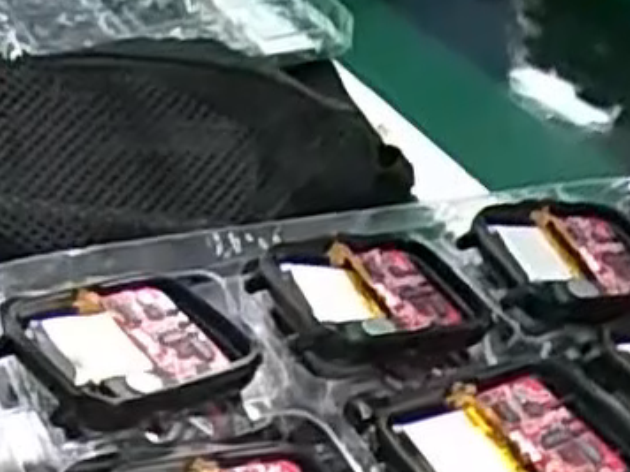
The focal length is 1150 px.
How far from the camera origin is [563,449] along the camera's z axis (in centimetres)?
21.7

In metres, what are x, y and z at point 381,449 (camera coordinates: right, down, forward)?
(0.012, 0.041, 0.217)

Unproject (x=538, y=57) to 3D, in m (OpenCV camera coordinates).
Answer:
(0.222, -0.177, 1.202)

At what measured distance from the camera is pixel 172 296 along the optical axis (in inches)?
9.52

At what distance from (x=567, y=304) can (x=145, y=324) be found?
3.69 inches

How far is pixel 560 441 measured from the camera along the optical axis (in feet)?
0.72

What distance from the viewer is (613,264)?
0.28 meters

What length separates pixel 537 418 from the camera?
22.3cm

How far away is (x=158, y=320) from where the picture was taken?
235mm

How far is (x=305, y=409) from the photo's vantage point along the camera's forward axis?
0.23 metres

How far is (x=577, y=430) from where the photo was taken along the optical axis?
22.1 centimetres

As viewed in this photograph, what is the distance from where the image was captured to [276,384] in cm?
23.0

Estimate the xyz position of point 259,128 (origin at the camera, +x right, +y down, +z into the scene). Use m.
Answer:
(-0.022, -0.042, 0.452)
